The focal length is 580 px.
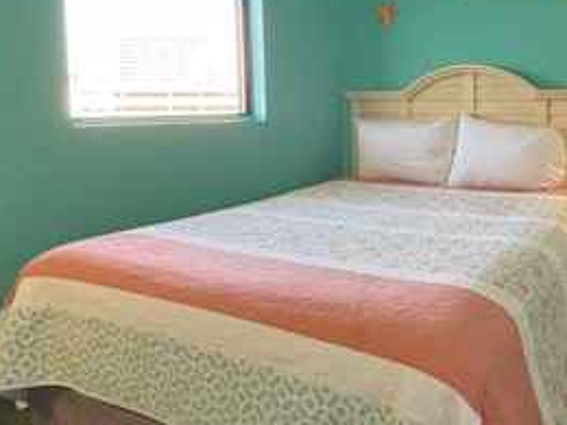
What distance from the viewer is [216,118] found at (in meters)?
3.42

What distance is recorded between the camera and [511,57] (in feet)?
9.81

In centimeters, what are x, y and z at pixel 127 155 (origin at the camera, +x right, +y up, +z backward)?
(-74, 31, -309)

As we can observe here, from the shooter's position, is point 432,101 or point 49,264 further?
point 432,101

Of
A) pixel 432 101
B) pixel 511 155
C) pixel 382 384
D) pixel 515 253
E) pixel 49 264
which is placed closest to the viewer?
pixel 382 384

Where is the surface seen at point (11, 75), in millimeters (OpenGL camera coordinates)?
(-1144, 624, -2759)

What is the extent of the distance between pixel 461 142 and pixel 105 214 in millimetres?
1821

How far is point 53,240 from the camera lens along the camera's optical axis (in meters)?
2.95

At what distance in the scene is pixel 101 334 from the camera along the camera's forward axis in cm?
183

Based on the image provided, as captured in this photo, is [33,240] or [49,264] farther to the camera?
[33,240]

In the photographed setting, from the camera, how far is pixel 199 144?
330 cm

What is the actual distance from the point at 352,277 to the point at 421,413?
479 millimetres

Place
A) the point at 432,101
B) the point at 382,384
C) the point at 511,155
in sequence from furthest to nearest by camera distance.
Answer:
the point at 432,101, the point at 511,155, the point at 382,384

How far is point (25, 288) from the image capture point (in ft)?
6.72

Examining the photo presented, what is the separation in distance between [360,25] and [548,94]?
4.40ft

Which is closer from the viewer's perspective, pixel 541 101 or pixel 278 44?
pixel 541 101

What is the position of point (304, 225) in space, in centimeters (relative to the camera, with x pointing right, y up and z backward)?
(10, -4, -228)

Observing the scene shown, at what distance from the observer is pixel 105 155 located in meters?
3.04

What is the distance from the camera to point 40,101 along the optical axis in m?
2.84

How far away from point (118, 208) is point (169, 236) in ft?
3.32

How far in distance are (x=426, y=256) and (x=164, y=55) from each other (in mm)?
2142

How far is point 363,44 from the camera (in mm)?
3632

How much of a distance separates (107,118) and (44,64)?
0.38 metres
